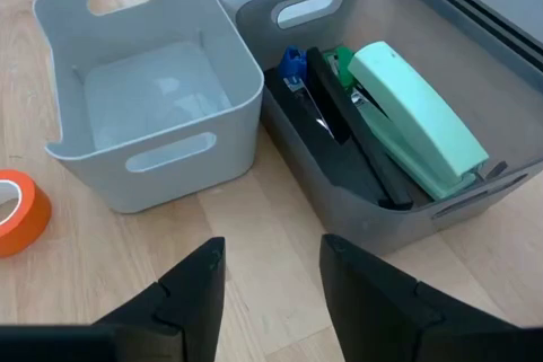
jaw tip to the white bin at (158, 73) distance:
289 millimetres
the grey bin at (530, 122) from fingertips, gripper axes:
176 millimetres to the right, then 14 millimetres up, then 136 millimetres forward
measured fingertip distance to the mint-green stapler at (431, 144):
179 millimetres
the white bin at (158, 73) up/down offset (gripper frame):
35 millimetres up
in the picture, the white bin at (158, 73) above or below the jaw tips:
above
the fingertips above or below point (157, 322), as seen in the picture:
above
